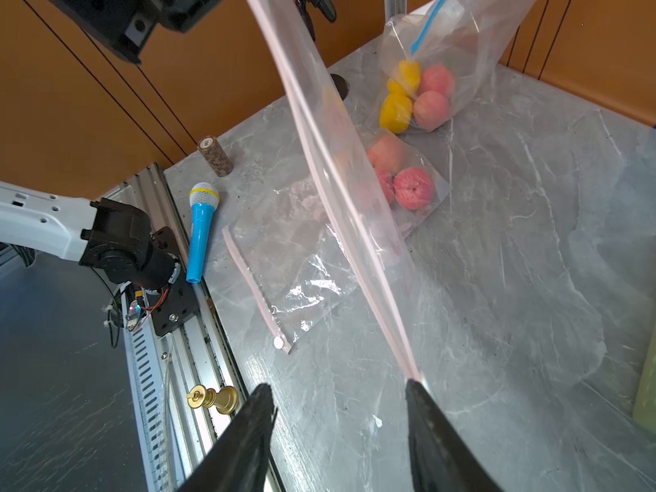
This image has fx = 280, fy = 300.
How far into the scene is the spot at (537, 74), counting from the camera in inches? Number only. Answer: 21.2
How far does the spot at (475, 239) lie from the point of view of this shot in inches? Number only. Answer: 15.5
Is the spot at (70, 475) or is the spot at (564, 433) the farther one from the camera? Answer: spot at (70, 475)
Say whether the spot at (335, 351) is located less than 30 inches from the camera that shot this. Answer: Yes
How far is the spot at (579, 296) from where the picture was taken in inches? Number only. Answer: 12.9
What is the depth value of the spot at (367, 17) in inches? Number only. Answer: 28.1
